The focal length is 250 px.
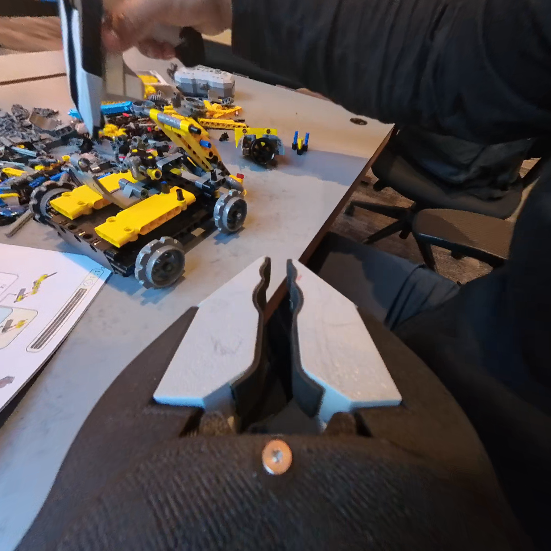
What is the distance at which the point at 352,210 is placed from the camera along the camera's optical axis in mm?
1440

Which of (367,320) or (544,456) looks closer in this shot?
(367,320)

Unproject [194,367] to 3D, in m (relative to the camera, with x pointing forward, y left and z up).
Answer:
(0.072, 0.023, -0.027)

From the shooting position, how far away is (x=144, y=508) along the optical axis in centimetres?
4.2

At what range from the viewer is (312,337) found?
0.081 metres

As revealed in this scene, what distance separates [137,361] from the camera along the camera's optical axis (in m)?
0.074

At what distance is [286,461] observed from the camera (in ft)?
0.162

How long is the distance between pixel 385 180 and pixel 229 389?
104.9 centimetres

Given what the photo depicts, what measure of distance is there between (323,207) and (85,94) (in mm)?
263

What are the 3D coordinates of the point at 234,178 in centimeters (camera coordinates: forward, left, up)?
(25.7, 4.1, 9.8)

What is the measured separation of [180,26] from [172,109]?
147 millimetres

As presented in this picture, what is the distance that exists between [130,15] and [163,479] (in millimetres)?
354

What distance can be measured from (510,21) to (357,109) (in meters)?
0.133

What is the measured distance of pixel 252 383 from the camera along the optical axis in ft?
0.232

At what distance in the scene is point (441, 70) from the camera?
24.1 cm

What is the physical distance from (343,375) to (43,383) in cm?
17.0

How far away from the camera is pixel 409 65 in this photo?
24.8cm

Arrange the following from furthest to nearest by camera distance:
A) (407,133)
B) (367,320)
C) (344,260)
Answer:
1. (407,133)
2. (344,260)
3. (367,320)

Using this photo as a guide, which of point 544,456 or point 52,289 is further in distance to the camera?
point 52,289

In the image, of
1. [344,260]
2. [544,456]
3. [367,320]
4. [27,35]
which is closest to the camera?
[367,320]

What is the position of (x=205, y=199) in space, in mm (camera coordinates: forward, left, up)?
(232, 64, 69)

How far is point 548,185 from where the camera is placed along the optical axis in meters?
0.163

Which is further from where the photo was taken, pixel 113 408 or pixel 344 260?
pixel 344 260
